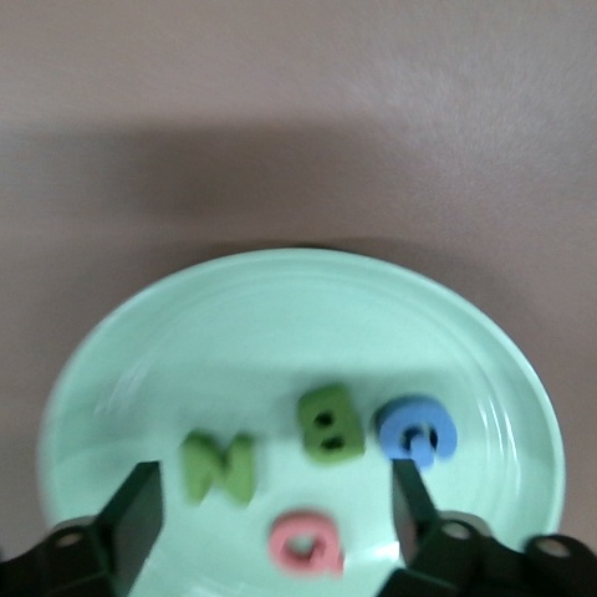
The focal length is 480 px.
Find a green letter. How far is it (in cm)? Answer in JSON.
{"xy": [209, 467], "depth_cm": 20.3}
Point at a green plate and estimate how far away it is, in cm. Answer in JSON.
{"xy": [218, 348], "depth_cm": 19.2}
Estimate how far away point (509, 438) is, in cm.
18.9
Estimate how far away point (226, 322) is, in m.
0.187
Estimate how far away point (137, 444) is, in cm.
20.5
